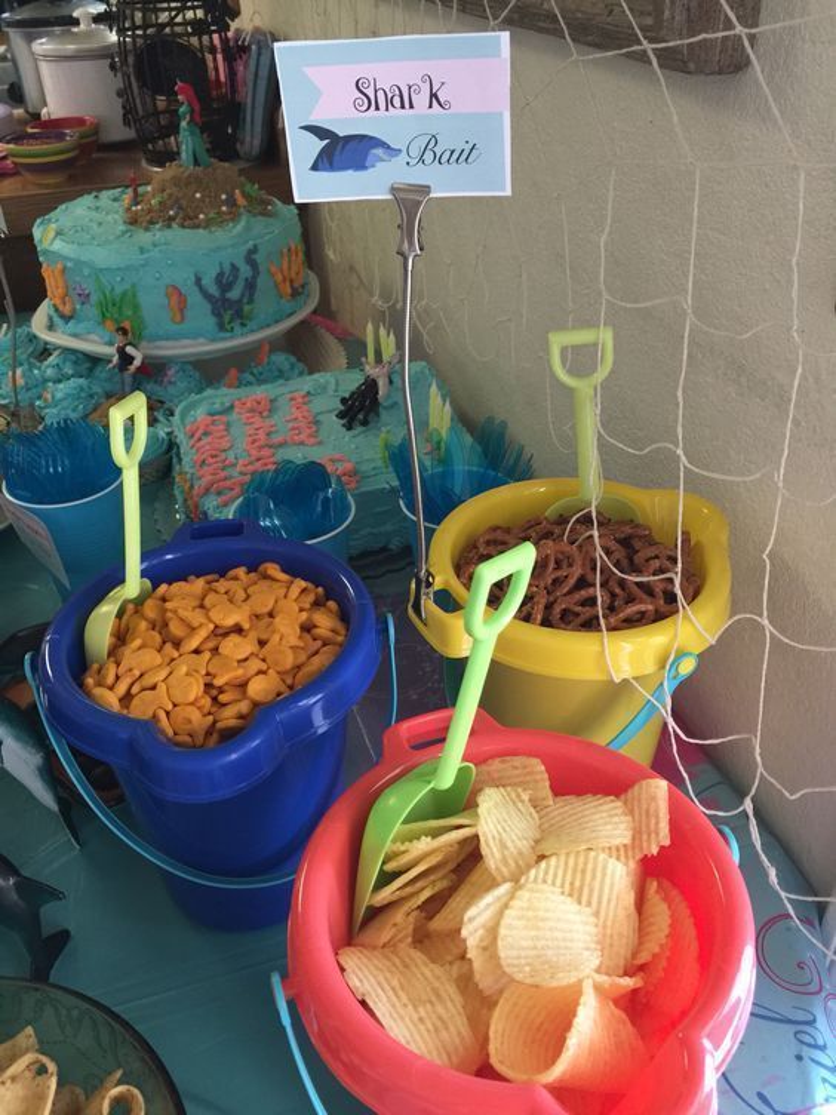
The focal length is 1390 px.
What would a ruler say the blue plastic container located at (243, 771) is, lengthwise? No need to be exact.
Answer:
~219 mm
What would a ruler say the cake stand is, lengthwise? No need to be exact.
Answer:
~261 mm
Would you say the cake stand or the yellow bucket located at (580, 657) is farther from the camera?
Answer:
The cake stand
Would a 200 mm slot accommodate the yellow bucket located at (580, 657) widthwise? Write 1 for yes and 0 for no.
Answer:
1
